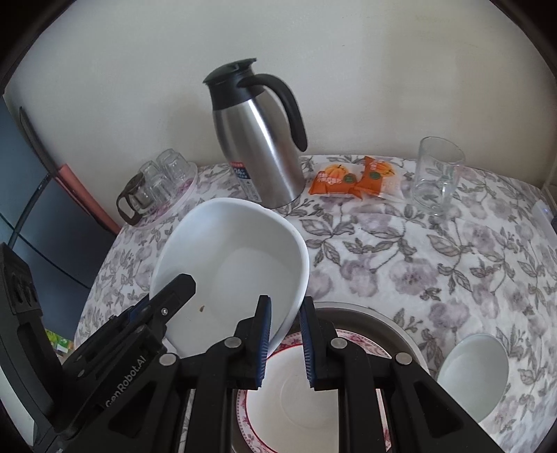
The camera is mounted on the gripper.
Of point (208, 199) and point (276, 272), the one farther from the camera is point (208, 199).
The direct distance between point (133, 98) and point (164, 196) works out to 15 inches.
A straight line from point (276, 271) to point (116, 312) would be 19 inches long.
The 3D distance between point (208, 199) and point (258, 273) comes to 16 inches.
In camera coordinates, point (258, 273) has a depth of 7 inches.
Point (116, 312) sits 15 inches from the camera.
